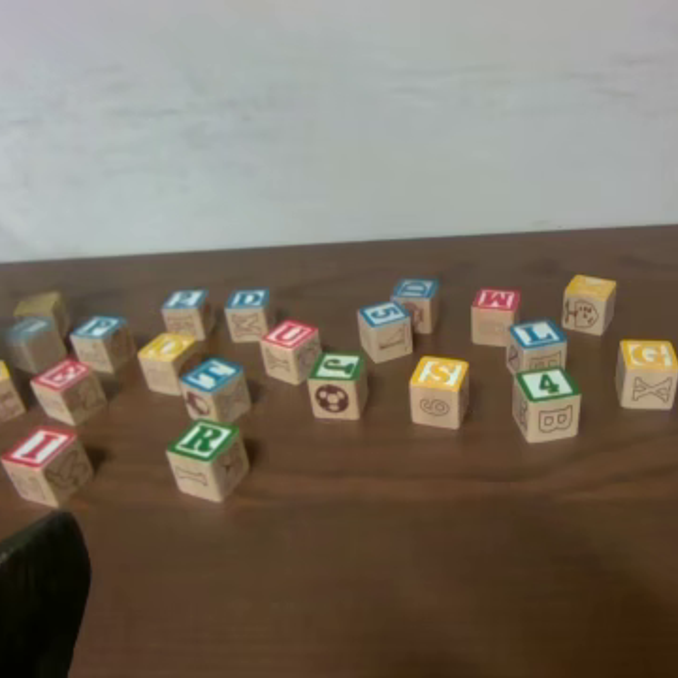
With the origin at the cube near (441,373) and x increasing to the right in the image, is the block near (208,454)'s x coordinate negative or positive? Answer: Negative
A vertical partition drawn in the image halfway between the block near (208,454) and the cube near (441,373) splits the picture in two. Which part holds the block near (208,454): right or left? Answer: Left
